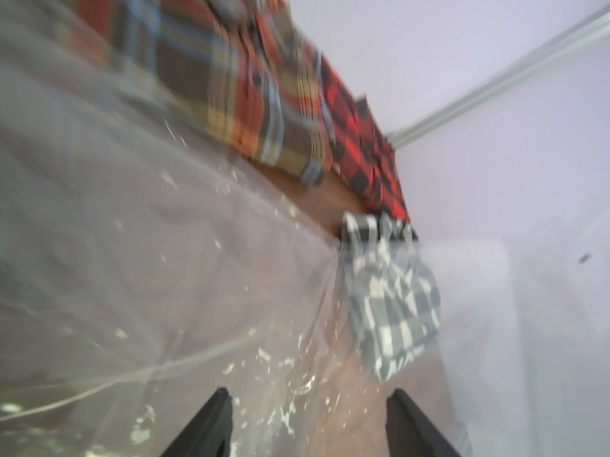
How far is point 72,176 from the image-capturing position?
0.155 metres

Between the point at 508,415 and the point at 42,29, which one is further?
the point at 508,415

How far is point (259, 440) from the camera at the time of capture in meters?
0.194

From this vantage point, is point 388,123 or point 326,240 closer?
point 326,240

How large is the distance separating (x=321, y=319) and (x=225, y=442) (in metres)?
0.215

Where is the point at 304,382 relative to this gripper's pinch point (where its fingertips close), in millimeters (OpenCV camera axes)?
(-1, 86, 152)

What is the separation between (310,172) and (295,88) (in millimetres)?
95

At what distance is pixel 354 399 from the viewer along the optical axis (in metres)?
0.294

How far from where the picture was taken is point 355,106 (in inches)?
18.73

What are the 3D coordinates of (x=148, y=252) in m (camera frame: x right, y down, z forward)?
(-0.106, 0.016, 0.174)

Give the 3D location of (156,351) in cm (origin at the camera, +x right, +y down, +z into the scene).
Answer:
(-9.5, 7.4, 16.1)

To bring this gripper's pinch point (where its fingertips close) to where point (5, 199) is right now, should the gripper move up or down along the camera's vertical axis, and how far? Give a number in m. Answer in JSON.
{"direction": "up", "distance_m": 0.069}

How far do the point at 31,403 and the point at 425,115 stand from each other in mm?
809

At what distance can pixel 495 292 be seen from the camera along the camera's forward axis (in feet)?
1.834

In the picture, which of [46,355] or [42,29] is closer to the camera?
[46,355]

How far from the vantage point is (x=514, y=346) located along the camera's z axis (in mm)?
525

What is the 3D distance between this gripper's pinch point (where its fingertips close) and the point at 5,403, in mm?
139

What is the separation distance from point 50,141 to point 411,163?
72.0cm

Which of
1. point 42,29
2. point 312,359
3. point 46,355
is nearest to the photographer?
point 46,355

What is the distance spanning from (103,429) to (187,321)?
66 millimetres

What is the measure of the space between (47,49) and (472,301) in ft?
2.414

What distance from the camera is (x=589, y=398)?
44.8 centimetres

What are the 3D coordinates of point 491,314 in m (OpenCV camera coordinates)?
(0.415, 0.179, 0.558)

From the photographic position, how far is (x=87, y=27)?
0.552 ft

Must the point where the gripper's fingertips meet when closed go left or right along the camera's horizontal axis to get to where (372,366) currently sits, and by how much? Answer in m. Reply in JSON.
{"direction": "right", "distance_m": 0.091}

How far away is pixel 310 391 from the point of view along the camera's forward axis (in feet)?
0.811

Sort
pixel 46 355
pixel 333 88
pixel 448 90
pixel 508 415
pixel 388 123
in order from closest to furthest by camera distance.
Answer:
1. pixel 46 355
2. pixel 333 88
3. pixel 508 415
4. pixel 448 90
5. pixel 388 123
